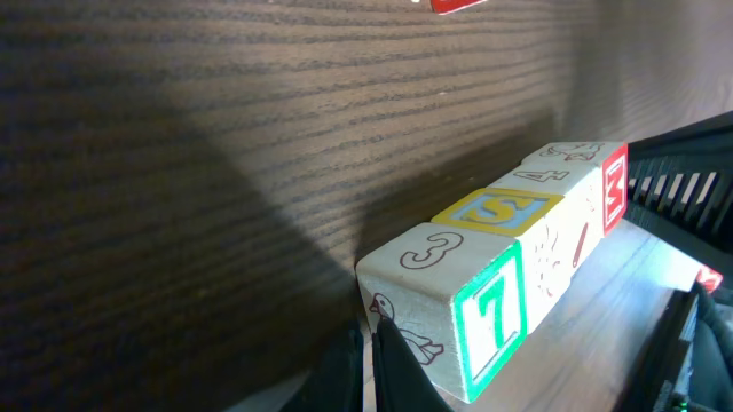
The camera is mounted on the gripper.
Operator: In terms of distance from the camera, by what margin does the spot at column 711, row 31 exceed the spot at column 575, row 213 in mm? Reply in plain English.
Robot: Looks like 326 mm.
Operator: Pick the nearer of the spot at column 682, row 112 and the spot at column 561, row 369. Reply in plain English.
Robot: Should be the spot at column 561, row 369.
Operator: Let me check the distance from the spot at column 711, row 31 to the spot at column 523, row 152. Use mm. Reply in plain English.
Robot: Best guess: 487 mm.
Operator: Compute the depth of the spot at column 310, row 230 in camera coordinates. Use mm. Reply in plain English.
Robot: Roughly 87 mm from the viewpoint.
